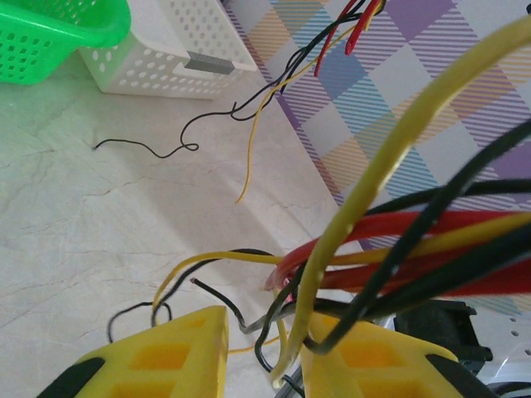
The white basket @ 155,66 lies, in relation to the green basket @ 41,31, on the right side of it in the image.
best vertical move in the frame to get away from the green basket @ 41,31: down
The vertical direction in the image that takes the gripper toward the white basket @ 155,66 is up.
